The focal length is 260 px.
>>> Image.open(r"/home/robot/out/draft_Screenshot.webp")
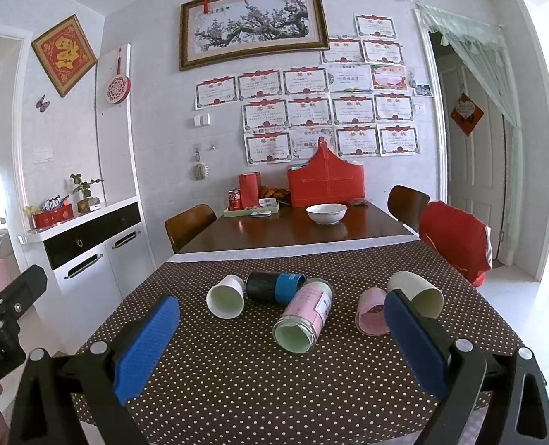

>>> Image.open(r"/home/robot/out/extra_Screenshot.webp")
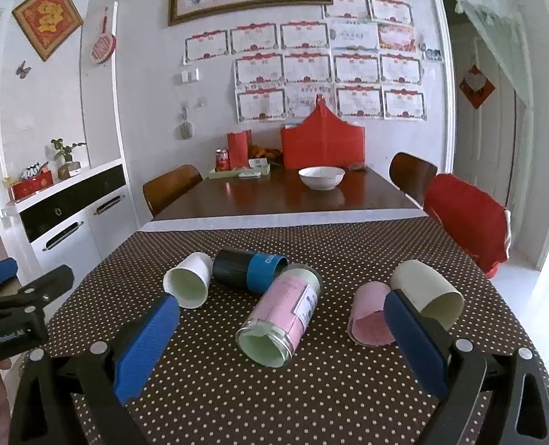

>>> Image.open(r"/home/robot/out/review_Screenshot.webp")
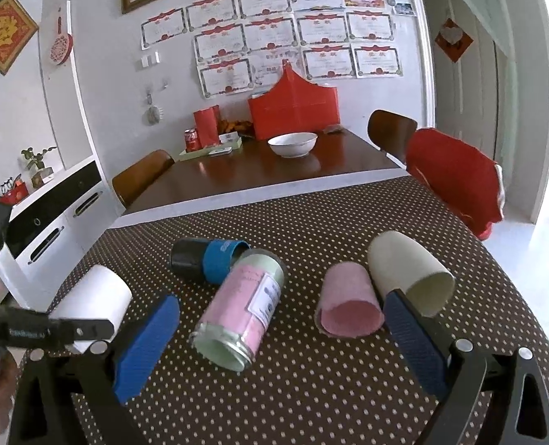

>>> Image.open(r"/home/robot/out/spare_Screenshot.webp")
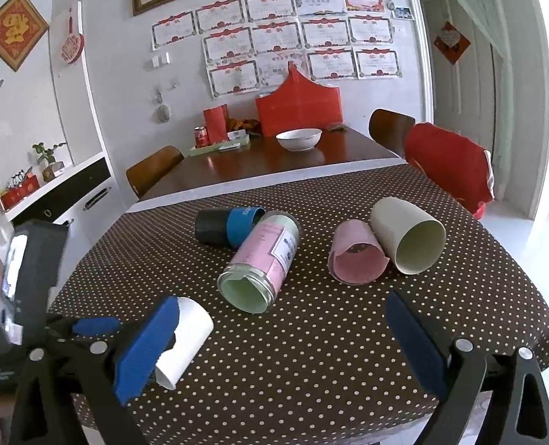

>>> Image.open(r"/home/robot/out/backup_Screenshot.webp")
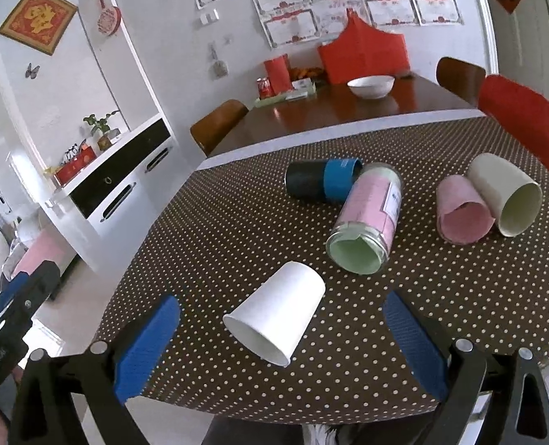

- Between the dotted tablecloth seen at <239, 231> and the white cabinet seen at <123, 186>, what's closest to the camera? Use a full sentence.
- Between the dotted tablecloth seen at <239, 231> and the white cabinet seen at <123, 186>, the lens is nearest to the dotted tablecloth.
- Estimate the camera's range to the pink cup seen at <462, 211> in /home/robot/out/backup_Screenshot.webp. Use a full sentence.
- The distance between the camera and the pink cup seen at <462, 211> in /home/robot/out/backup_Screenshot.webp comes out to 0.23 m.
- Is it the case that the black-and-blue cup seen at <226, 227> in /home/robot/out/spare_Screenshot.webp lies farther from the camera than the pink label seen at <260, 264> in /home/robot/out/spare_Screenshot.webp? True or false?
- True.
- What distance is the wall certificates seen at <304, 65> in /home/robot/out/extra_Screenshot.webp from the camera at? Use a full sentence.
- The wall certificates seen at <304, 65> in /home/robot/out/extra_Screenshot.webp appears at a camera distance of 1.21 m.
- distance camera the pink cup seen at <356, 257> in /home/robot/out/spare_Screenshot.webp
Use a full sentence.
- The distance between the lens and the pink cup seen at <356, 257> in /home/robot/out/spare_Screenshot.webp is 0.31 m.
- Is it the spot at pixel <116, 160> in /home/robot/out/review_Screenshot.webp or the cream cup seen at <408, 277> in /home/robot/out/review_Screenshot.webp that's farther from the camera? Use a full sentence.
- Comparing the spot at pixel <116, 160> in /home/robot/out/review_Screenshot.webp with the cream cup seen at <408, 277> in /home/robot/out/review_Screenshot.webp, the object at greater depth is the spot at pixel <116, 160> in /home/robot/out/review_Screenshot.webp.
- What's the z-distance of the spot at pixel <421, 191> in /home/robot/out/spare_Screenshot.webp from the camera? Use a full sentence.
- The spot at pixel <421, 191> in /home/robot/out/spare_Screenshot.webp has a depth from the camera of 0.48 m.
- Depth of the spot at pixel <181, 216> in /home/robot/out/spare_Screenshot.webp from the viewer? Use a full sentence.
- The spot at pixel <181, 216> in /home/robot/out/spare_Screenshot.webp sits 0.57 m from the camera.
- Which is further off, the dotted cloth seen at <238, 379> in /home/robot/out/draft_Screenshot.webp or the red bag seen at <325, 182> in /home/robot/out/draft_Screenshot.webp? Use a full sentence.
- Measured from the camera, the farther of the dotted cloth seen at <238, 379> in /home/robot/out/draft_Screenshot.webp and the red bag seen at <325, 182> in /home/robot/out/draft_Screenshot.webp is the red bag.
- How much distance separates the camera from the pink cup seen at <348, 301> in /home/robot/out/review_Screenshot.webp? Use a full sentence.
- The camera sees the pink cup seen at <348, 301> in /home/robot/out/review_Screenshot.webp at a depth of 0.23 m.
